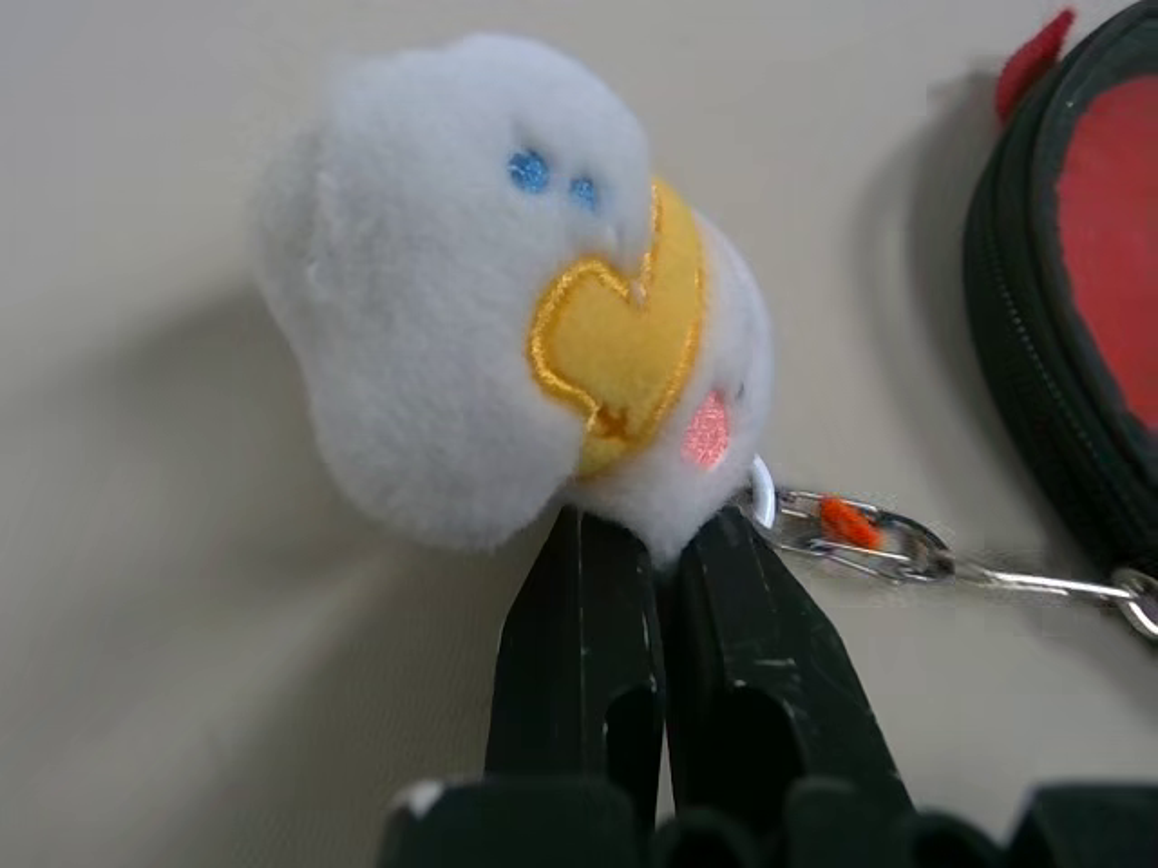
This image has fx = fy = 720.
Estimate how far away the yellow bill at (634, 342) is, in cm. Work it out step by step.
True size: about 1.7 cm
Opposite edges: (565, 271), (680, 388)
Apparent size = sqrt((680 - 565)^2 + (388 - 271)^2) = 164 px
Depth = focal length * true size / apparent size = 720 * 1.7 / 164 = 7.5 cm
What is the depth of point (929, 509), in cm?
11.0
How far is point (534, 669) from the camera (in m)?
0.06
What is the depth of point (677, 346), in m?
0.07
